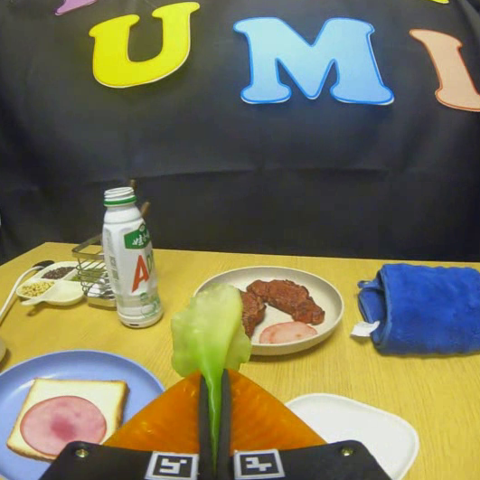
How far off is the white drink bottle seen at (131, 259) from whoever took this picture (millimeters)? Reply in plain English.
From the viewpoint of this photo, the white drink bottle seen at (131, 259) is 365 millimeters away.
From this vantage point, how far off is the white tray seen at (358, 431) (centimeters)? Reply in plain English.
Seen from the camera, the white tray seen at (358, 431) lies at a depth of 19.5 centimeters.
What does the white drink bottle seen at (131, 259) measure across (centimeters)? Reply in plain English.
The white drink bottle seen at (131, 259) measures 6.5 centimeters across.
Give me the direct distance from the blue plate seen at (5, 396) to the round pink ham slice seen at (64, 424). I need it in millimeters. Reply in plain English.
The direct distance between the blue plate seen at (5, 396) and the round pink ham slice seen at (64, 424) works out to 95 millimeters.
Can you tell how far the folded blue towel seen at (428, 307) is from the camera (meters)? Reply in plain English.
The folded blue towel seen at (428, 307) lies at roughly 0.289 meters from the camera.
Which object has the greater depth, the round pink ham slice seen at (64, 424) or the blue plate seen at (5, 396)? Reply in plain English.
Of the two, the round pink ham slice seen at (64, 424) and the blue plate seen at (5, 396), the farther is the blue plate.
